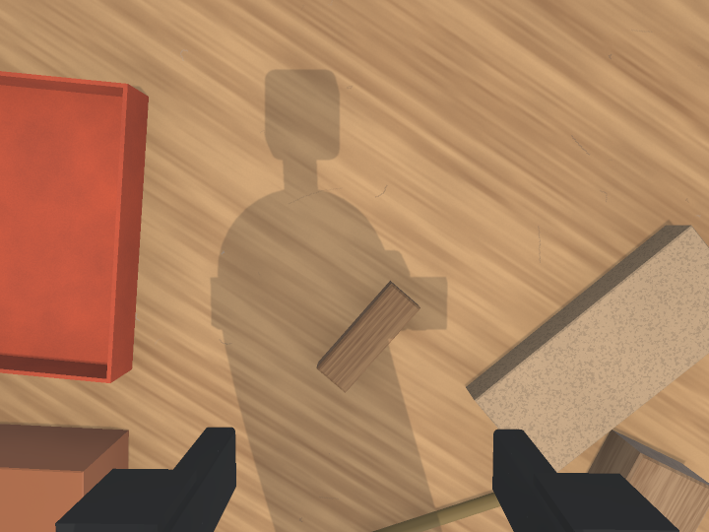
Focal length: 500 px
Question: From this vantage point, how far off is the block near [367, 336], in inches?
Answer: Estimated at 11.1 in.

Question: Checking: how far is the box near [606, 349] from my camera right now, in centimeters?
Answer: Depth: 27.3 cm.

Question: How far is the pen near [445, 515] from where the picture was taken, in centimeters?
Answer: 29.8 cm or so.

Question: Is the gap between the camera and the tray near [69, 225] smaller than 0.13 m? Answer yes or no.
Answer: no

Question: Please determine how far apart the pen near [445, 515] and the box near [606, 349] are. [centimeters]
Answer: I'd say 13.4 cm.

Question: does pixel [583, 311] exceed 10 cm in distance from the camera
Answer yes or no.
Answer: yes

